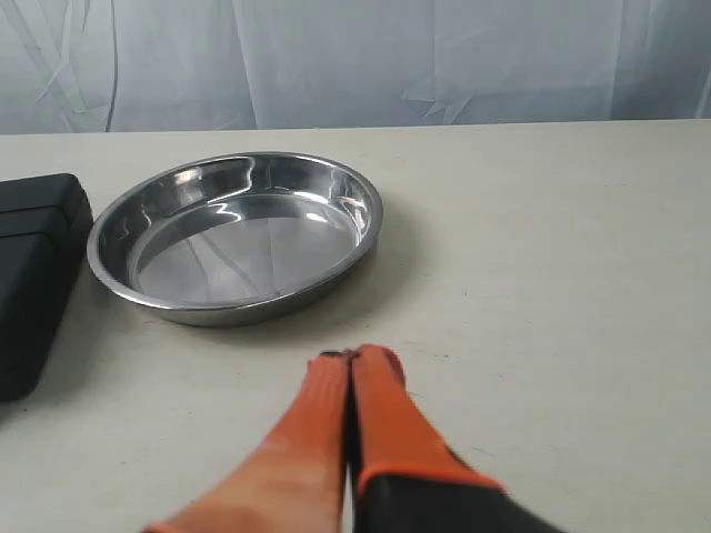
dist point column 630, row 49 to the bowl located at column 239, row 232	21.0 inches
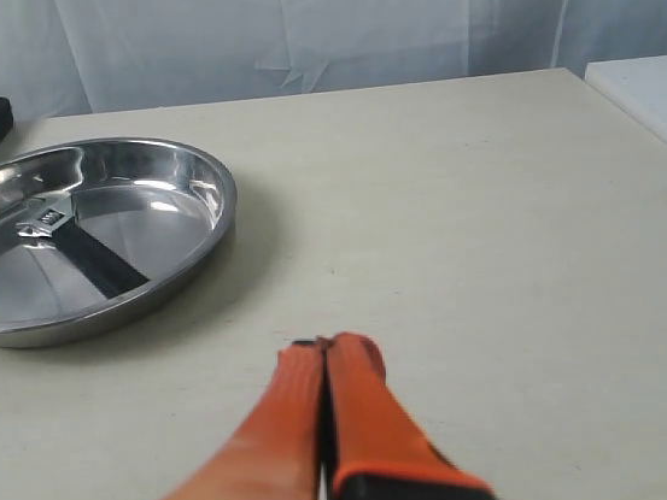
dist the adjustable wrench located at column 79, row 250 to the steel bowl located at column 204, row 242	4.6 inches
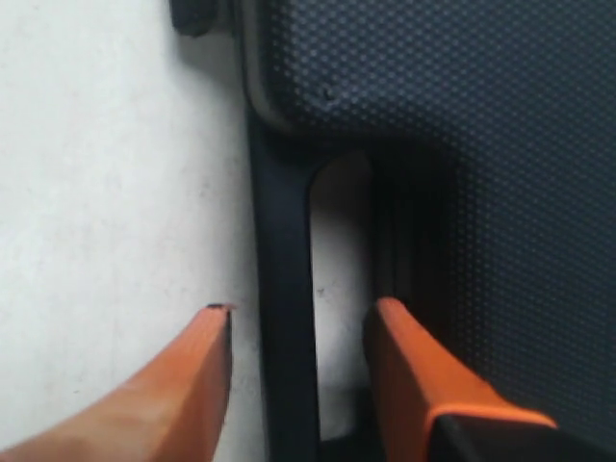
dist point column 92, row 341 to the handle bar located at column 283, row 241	2.8 inches
